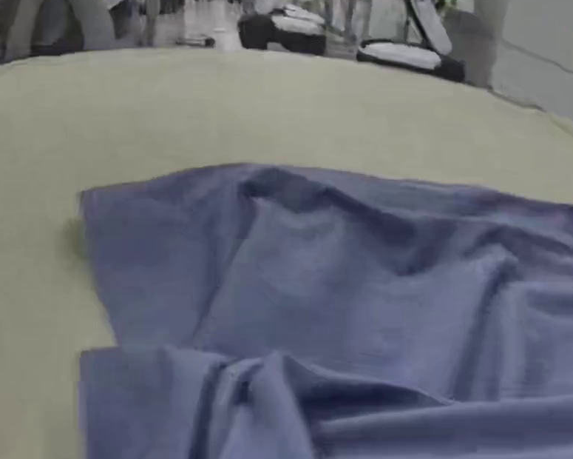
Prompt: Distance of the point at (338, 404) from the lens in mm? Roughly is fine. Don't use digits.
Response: One hundred fifty-eight millimetres

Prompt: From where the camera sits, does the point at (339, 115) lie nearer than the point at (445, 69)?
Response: Yes

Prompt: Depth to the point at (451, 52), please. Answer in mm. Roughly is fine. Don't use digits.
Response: Two thousand six hundred sixty-two millimetres

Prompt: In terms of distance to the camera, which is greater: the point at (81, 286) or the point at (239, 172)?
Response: The point at (239, 172)

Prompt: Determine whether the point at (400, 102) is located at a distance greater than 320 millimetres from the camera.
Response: Yes

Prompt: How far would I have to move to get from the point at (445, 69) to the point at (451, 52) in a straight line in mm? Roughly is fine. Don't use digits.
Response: One hundred ninety-nine millimetres

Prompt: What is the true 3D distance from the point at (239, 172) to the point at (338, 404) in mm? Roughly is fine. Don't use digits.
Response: One hundred forty-two millimetres

